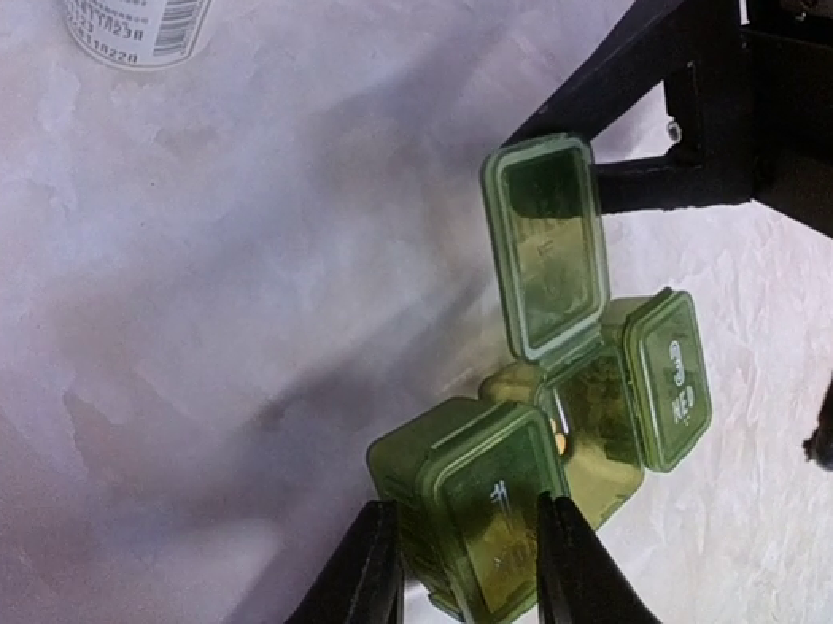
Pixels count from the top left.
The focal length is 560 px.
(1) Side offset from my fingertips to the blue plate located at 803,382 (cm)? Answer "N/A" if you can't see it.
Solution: N/A
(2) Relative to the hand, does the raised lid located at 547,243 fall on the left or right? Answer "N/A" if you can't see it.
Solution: right
